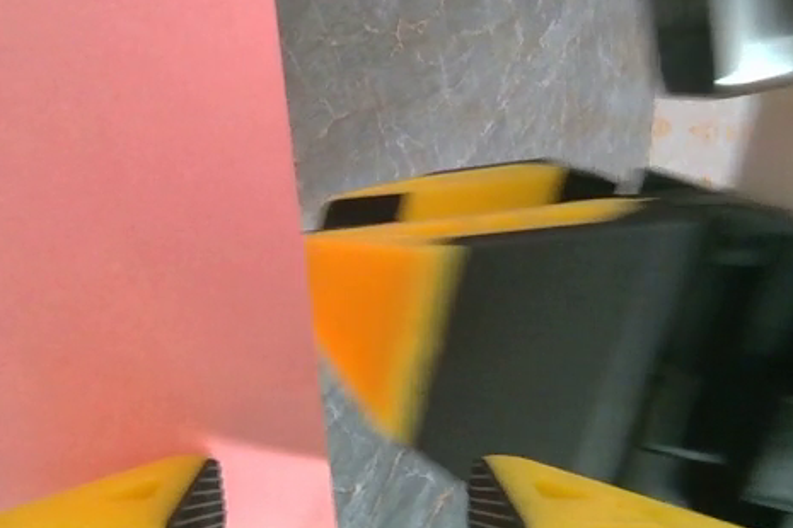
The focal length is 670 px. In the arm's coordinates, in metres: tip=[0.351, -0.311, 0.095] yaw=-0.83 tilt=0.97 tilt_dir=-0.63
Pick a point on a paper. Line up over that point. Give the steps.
Paper: at (55, 167)
Going straight down, the gripper lands at: (302, 466)
Gap right in the picture: about -0.018 m
Gap up in the picture: about 0.045 m
Picture right, in the arm's axes = (cos(yaw), sin(yaw)) = (cos(-0.83), sin(-0.83)) = (0.675, -0.738)
Picture up, in the arm's axes = (-sin(yaw), cos(yaw)) = (0.738, 0.675)
Move = gap right * picture right + gap up * picture up = -0.018 * (0.675, -0.738) + 0.045 * (0.738, 0.675) = (0.021, 0.044) m
New position = tip + move = (0.351, -0.311) + (0.021, 0.044) = (0.372, -0.267) m
Distance to move = sqrt(0.021^2 + 0.044^2) = 0.049 m
Already lined up (within 0.02 m)? 0.049 >= 0.02, so no
